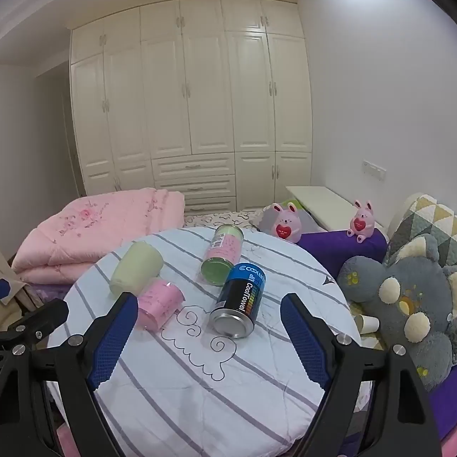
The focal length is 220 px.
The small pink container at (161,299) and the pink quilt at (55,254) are 877 millimetres apart.
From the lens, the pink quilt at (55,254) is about 878 millimetres away.
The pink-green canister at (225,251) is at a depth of 398 millimetres.
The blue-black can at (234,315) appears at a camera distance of 275 millimetres.
